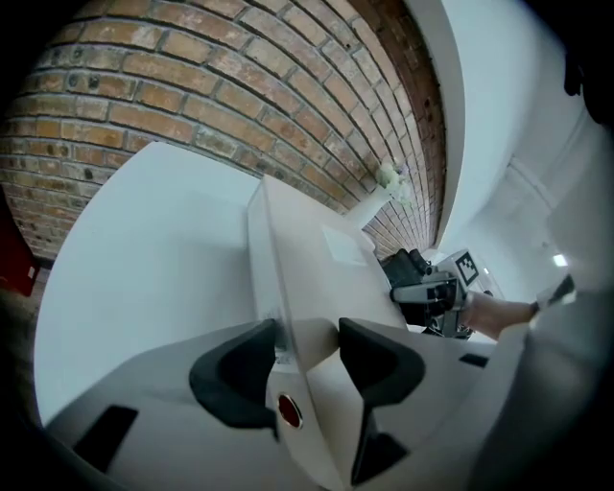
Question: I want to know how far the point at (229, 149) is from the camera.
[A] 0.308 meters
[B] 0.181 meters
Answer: [A]

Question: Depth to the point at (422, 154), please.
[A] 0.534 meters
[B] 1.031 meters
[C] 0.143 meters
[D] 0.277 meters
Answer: [A]

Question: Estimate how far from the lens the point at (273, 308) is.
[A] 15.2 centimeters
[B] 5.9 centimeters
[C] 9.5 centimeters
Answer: [C]

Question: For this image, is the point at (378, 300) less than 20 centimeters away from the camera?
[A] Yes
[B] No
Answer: [A]

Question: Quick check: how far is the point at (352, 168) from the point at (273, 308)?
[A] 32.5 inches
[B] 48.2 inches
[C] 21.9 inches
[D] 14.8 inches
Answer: [C]

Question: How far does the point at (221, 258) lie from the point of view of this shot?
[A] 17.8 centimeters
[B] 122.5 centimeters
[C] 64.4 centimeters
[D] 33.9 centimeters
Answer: [A]

